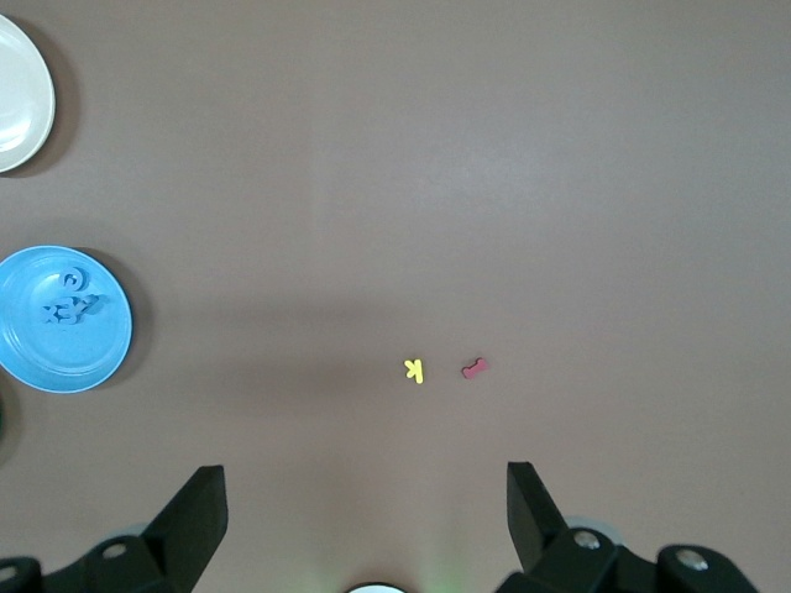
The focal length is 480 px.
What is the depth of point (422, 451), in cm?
67.4
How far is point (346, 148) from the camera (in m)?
0.613
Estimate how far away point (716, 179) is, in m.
0.613
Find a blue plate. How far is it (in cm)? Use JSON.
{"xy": [64, 308], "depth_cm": 63.3}
